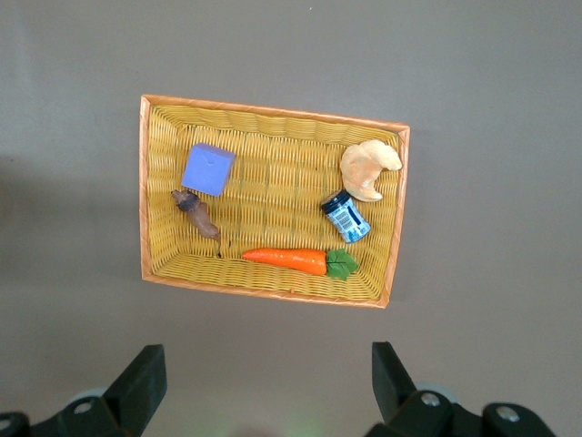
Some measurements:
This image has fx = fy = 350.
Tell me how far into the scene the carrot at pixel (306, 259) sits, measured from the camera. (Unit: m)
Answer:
0.560
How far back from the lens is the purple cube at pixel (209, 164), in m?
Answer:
0.507
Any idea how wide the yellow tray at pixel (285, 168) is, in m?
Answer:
0.278
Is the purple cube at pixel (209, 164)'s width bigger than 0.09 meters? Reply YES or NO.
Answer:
NO.
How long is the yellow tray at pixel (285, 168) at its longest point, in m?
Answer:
0.390
